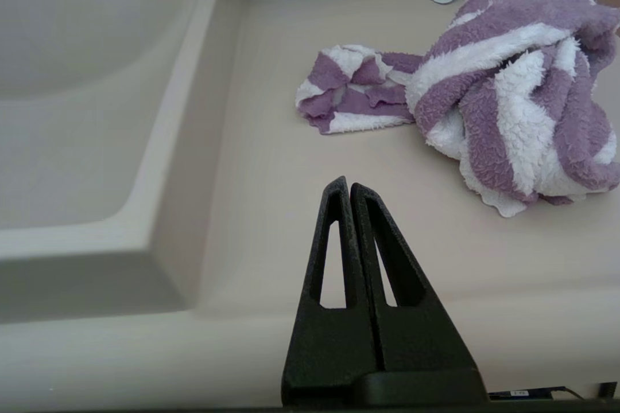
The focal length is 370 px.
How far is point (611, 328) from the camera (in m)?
0.181
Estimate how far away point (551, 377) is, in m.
0.183
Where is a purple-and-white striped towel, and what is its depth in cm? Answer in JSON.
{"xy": [493, 95], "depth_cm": 20.1}
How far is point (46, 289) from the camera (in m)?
0.169
